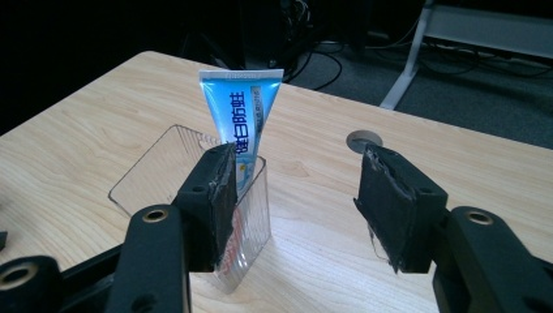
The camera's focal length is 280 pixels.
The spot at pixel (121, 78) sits 57.6cm from the camera.
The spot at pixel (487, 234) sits 6.1cm from the camera.
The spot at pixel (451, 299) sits 6.4cm from the camera.
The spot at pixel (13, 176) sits 41.2cm from the camera.
